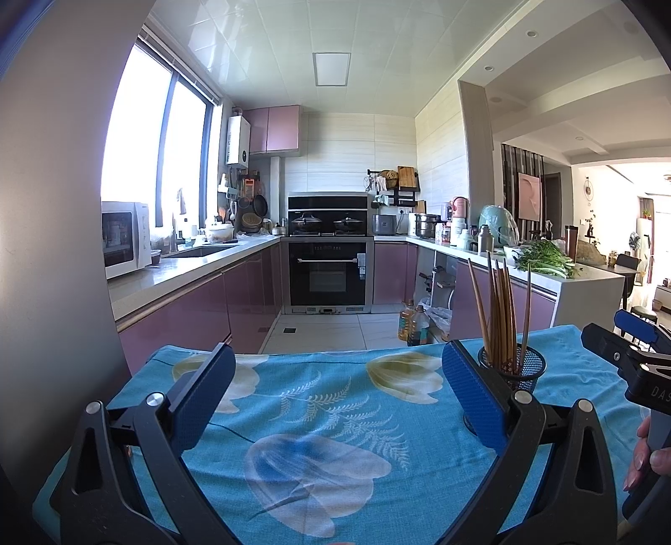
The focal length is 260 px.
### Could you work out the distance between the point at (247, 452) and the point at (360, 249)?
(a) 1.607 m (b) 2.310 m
(b) 2.310 m

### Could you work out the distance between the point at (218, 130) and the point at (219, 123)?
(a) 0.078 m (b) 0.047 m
(a) 0.078 m

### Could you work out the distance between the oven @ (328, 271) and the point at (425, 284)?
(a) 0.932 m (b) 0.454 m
(a) 0.932 m

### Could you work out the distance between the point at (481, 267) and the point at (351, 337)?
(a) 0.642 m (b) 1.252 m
(b) 1.252 m

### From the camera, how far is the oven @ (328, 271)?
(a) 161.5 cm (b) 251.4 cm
(b) 251.4 cm

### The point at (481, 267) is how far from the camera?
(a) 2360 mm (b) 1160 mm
(b) 1160 mm

